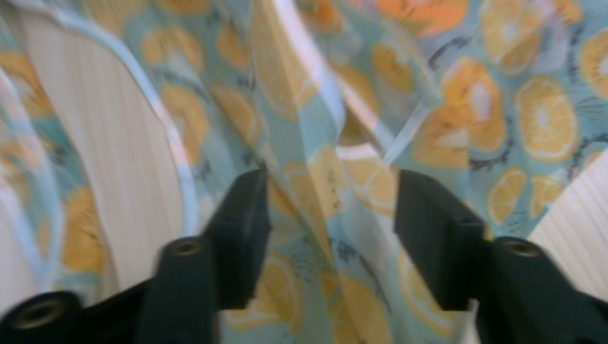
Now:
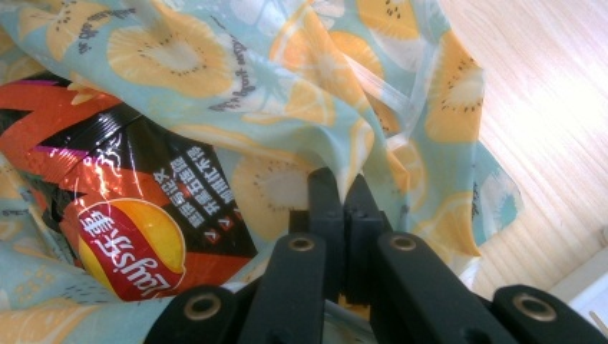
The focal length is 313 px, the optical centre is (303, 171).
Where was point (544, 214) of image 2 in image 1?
out of view
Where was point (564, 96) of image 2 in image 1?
out of view
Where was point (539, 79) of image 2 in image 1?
out of view
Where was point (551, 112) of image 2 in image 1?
out of view
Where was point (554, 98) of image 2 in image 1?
out of view
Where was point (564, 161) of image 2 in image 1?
out of view
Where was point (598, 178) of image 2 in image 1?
out of view
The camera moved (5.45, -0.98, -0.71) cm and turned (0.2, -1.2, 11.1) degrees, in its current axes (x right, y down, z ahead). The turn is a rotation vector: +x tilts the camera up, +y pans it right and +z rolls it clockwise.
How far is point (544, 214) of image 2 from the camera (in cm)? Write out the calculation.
Same point in image 1: out of view, so can't triangulate
Depth by eye: about 19.5 cm
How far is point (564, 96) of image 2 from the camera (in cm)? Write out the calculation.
Same point in image 1: out of view, so can't triangulate
Depth by eye: about 23.0 cm
